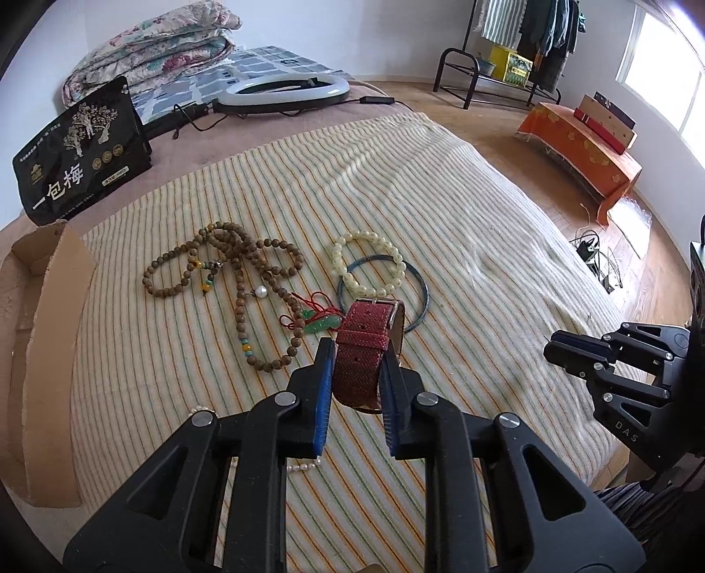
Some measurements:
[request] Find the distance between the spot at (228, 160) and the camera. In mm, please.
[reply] 282 mm
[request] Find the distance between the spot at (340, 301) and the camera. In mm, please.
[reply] 196 mm
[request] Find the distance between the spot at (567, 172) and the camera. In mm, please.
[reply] 1088 mm
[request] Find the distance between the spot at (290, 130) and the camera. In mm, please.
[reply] 338 mm
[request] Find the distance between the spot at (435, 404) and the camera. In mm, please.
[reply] 73 mm
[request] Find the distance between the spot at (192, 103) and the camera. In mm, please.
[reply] 451 mm
